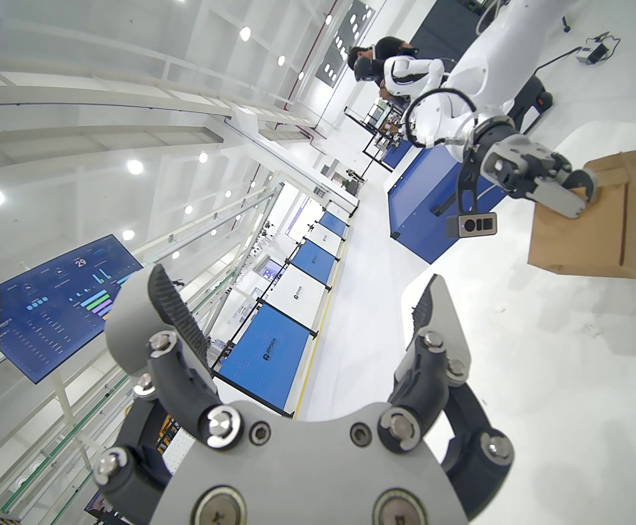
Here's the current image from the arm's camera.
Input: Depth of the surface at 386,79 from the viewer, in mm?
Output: ~1893 mm
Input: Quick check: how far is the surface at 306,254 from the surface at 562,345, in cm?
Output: ~519.1 cm
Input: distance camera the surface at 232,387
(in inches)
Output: ~107.0 in
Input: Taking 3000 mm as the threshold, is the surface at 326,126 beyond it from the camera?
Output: yes
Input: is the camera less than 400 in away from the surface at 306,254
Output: yes
